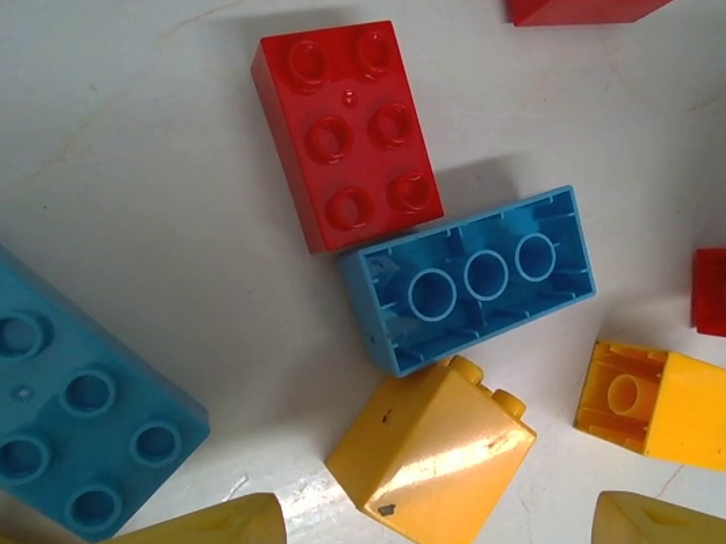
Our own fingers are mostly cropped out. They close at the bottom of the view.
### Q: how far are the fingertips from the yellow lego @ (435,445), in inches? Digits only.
1.2

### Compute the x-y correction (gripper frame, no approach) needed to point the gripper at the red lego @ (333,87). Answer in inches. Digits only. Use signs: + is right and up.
[-0.9, 2.7]

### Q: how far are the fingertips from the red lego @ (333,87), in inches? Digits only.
3.7

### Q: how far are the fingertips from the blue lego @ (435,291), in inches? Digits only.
2.3

